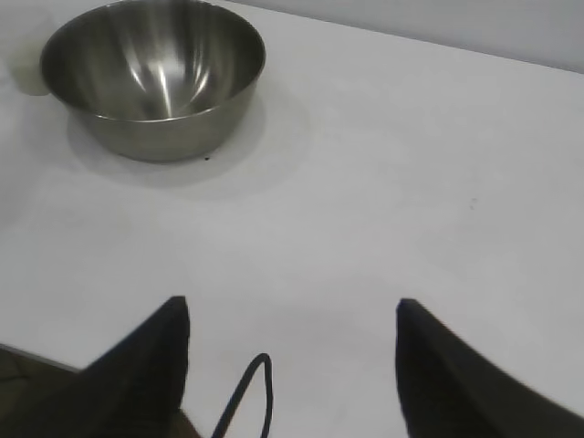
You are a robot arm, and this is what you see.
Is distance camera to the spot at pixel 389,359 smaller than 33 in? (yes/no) Yes.
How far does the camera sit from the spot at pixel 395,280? I'd estimate 15.3 in.
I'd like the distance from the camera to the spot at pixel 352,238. Roughly 16.3 in from the viewpoint.
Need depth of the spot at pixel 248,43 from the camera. 19.3 in.
